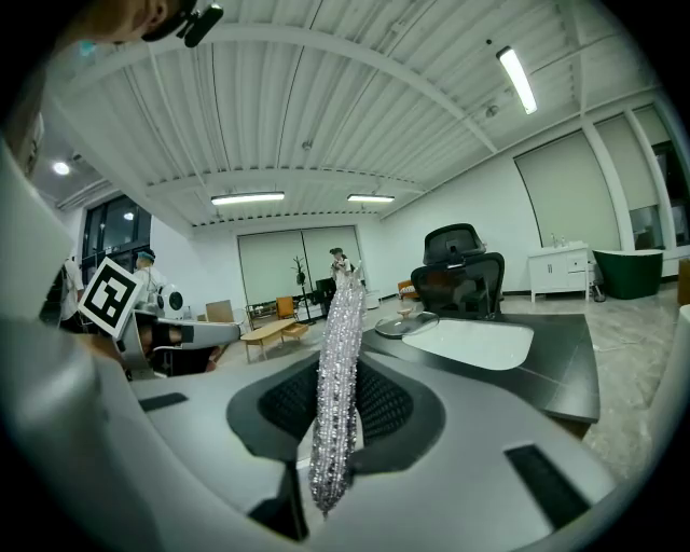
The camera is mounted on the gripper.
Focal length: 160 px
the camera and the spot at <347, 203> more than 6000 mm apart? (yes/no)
No

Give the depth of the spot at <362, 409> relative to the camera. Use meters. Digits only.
0.081

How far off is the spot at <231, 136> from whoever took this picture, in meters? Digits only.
1.377

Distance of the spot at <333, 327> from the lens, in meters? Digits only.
0.095

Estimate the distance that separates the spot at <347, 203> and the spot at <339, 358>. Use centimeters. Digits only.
455.9

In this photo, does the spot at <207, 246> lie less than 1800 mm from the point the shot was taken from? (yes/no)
No

